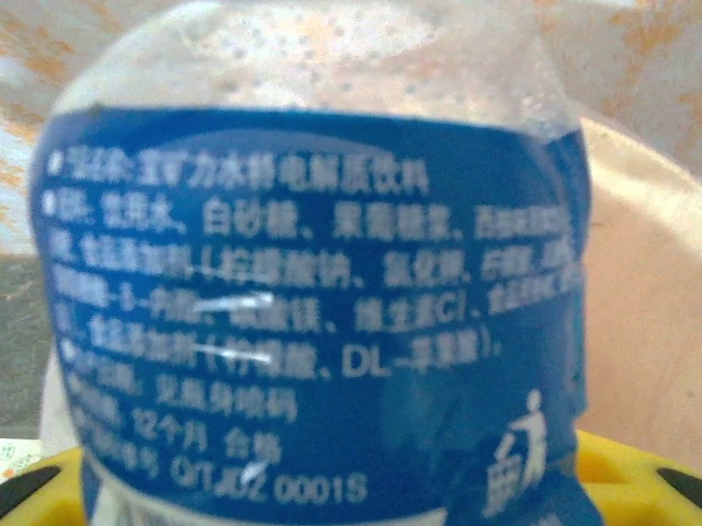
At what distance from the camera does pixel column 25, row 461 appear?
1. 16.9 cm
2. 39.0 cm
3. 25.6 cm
2.
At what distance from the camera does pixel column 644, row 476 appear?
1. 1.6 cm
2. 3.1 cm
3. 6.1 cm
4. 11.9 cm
3.
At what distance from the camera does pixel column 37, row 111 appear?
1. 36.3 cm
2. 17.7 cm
1.
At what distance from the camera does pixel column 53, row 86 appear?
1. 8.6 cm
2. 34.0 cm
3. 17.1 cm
2.
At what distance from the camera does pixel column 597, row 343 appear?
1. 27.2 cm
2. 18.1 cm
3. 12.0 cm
1.
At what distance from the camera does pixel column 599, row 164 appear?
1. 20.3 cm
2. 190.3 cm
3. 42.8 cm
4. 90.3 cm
1.
